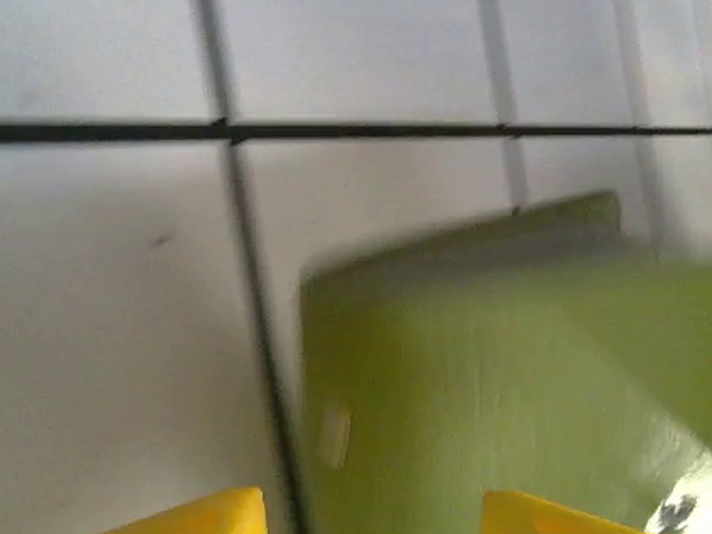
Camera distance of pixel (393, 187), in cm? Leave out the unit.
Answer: 16
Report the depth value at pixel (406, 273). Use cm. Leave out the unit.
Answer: 10
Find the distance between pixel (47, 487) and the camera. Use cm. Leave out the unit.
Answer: 10
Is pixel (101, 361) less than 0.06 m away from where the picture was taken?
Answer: No.
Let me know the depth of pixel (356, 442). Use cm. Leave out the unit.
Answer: 10
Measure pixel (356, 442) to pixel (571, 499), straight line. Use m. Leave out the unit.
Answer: 0.04
